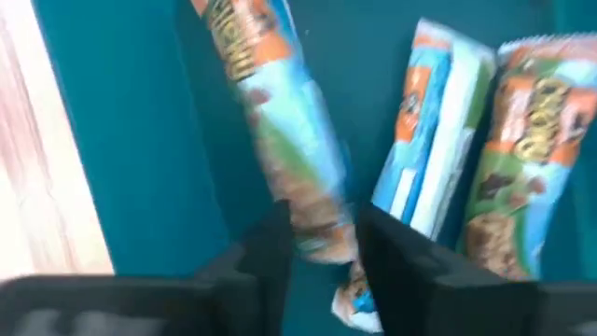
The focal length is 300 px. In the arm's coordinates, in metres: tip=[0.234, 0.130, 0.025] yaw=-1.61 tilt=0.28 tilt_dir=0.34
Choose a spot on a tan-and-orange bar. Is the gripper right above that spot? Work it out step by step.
Tan-and-orange bar: at (321, 232)
Spot straight below the gripper: (327, 213)
Offset right in the image ≈ -0.003 m
Offset up in the image ≈ -0.008 m
Image right, in the arm's axes = (cos(yaw), sin(yaw)) = (cos(-1.61), sin(-1.61)) = (-0.039, -0.999)
Image up, in the arm's axes = (-sin(yaw), cos(yaw)) = (0.999, -0.039)
Move = offset right * image right + offset up * image up = -0.003 * (-0.039, -0.999) + (-0.008) * (0.999, -0.039) = (-0.008, 0.003) m
Goal = tip + move = (0.234, 0.130) + (-0.008, 0.003) = (0.226, 0.133) m
Distance to move = sqrt((-0.008)^2 + 0.003^2) = 0.009 m
Lined up (within 0.02 m)? 0.009 < 0.02, so yes
